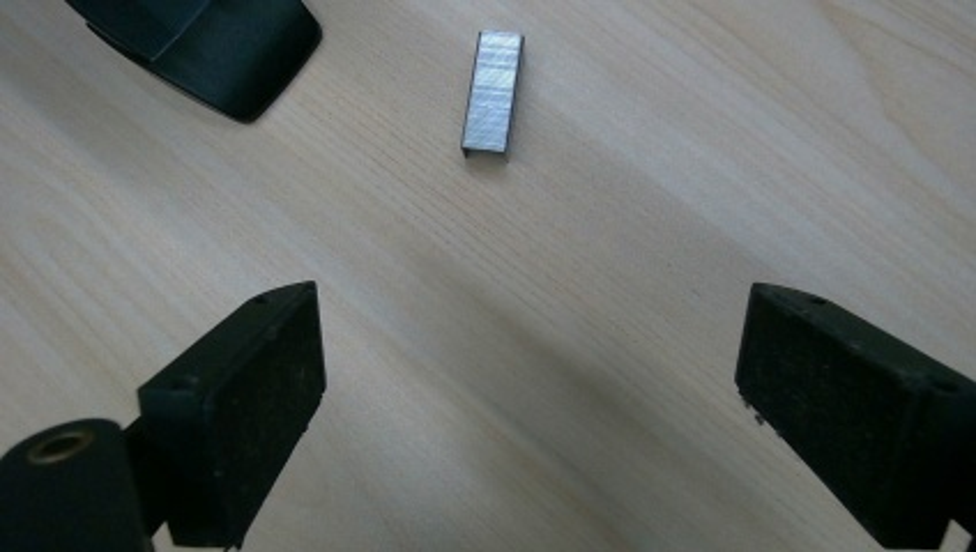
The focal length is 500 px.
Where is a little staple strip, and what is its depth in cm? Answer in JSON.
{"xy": [493, 93], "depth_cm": 13.6}
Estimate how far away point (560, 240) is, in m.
0.141
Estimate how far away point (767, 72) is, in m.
0.140
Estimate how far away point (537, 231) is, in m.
0.141
